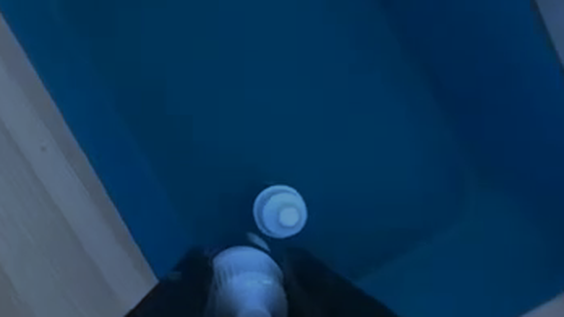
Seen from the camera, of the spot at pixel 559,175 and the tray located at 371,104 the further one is the tray located at 371,104.
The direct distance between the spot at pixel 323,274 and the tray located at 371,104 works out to 132 mm.
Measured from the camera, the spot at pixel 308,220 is 210 mm away.
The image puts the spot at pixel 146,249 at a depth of 195 mm.
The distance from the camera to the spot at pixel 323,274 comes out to 92 mm.
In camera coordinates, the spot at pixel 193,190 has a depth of 202 mm.
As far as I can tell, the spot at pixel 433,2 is 199 mm from the camera.
